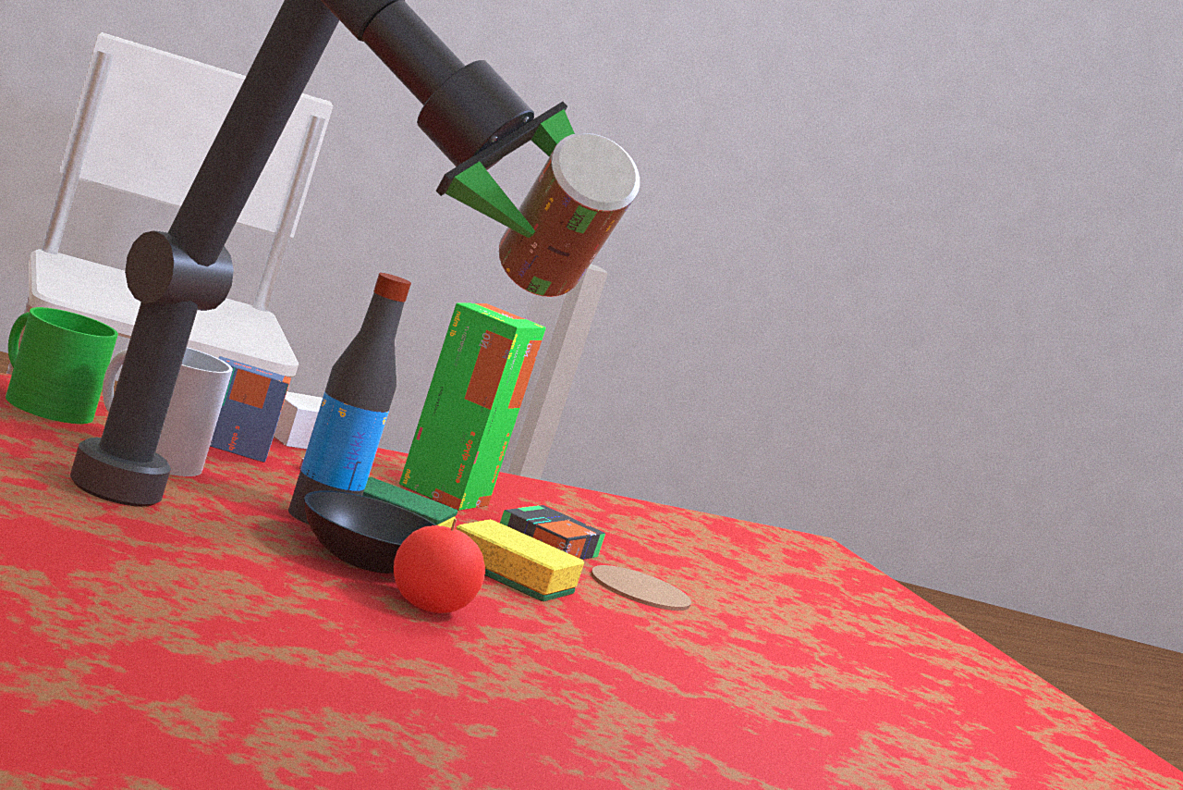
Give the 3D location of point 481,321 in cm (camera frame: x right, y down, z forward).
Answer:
(-10.9, -7.2, 217.8)

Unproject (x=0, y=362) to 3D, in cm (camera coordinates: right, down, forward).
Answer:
(-131.5, -7.3, 491.5)

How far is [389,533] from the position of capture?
6.447 feet

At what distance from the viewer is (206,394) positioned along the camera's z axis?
197.9cm

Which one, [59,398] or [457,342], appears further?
[457,342]

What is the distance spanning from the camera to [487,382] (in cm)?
217.7

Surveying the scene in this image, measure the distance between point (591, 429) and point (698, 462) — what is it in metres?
0.294

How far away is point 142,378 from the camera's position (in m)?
1.839

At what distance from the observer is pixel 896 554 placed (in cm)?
569.7

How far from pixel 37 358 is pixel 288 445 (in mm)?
297

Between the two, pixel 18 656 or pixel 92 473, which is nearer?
pixel 18 656

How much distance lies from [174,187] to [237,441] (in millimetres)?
1829

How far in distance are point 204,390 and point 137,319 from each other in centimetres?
14.8

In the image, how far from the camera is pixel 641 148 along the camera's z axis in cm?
526.1

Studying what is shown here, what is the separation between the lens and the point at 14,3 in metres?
4.833

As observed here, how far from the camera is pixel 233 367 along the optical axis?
2.113m

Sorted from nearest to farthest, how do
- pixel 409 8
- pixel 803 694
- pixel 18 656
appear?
pixel 18 656, pixel 409 8, pixel 803 694
